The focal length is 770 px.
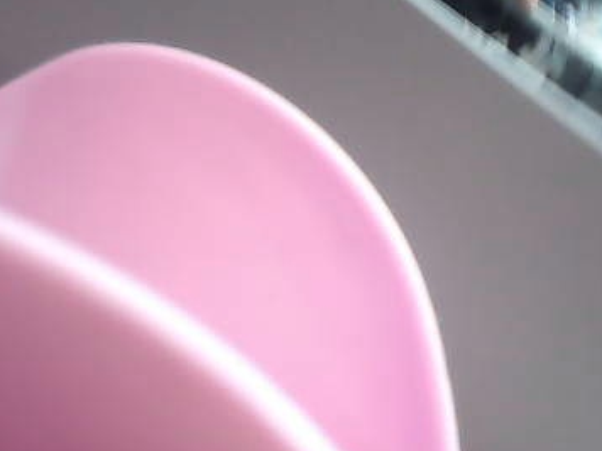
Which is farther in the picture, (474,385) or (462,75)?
(474,385)

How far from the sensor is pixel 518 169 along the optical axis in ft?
1.629

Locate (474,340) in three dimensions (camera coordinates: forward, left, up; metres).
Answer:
(0.572, -0.131, -0.088)

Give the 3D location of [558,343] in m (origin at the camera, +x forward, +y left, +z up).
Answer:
(0.547, -0.190, -0.087)

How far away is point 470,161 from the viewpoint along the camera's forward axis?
506 mm

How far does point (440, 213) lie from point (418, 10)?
138 millimetres

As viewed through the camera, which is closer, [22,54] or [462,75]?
[462,75]

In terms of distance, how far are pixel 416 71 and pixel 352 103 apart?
0.050 meters

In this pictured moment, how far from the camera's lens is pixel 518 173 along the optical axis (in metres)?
0.498

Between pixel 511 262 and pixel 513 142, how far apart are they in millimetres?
91

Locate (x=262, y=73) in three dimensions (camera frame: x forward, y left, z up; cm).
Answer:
(53.1, 2.5, 10.3)

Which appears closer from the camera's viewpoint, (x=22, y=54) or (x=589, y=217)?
(x=589, y=217)

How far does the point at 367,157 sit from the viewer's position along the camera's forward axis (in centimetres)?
53.1

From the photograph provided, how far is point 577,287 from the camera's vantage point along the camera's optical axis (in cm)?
52.0

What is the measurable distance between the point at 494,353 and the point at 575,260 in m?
0.104

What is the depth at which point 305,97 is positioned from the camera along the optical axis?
0.527 meters

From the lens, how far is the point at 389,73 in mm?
499

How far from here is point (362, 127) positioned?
52.2cm

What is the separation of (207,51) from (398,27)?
0.441 feet

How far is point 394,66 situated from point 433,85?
2.8 centimetres

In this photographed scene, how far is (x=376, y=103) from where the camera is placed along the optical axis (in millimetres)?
511
